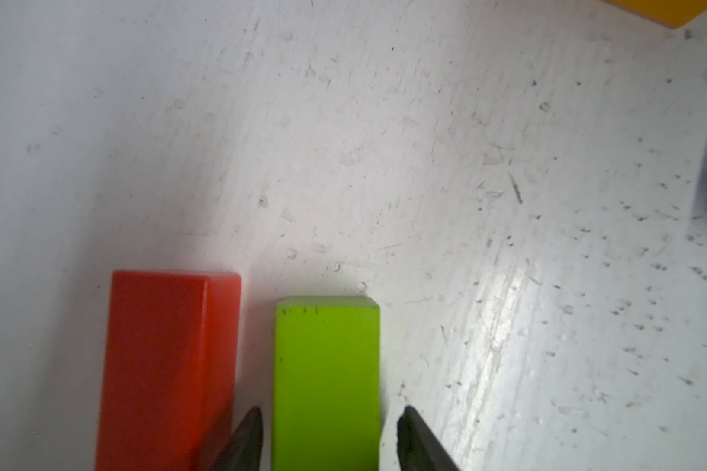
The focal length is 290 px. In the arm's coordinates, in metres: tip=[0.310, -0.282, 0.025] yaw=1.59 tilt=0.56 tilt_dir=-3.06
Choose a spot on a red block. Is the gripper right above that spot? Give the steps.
Red block: pixel (174, 312)
Spot straight below the gripper: (330, 418)
Gap right in the image ≈ -0.042 m
Gap up in the image ≈ 0.034 m
Image right, in the arm's axes = (cos(yaw), sin(yaw)) = (cos(1.59), sin(1.59)) = (-0.019, 1.000)
Image up, in the arm's axes = (-sin(yaw), cos(yaw)) = (-1.000, -0.019)
Move = gap right * image right + gap up * image up = -0.042 * (-0.019, 1.000) + 0.034 * (-1.000, -0.019) = (-0.033, -0.043) m
Target = tip + move = (0.310, -0.282) + (-0.033, -0.043) = (0.277, -0.325) m
Length of the move = sqrt((-0.033)^2 + (-0.043)^2) = 0.054 m
Lined up (within 0.02 m)? 0.054 >= 0.02, so no
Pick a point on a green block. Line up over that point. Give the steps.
Green block: pixel (327, 401)
Spot straight below the gripper: (330, 418)
Gap right in the image ≈ 0.000 m
Gap up in the image ≈ 0.011 m
Image right, in the arm's axes = (cos(yaw), sin(yaw)) = (cos(1.59), sin(1.59)) = (-0.019, 1.000)
Image up, in the arm's axes = (-sin(yaw), cos(yaw)) = (-1.000, -0.019)
Move = gap right * image right + gap up * image up = 0.000 * (-0.019, 1.000) + 0.011 * (-1.000, -0.019) = (-0.011, 0.000) m
Target = tip + move = (0.310, -0.282) + (-0.011, 0.000) = (0.299, -0.282) m
Length of the move = sqrt((-0.011)^2 + 0.000^2) = 0.011 m
Lined up before the move (within 0.02 m)? 0.011 < 0.02, so yes
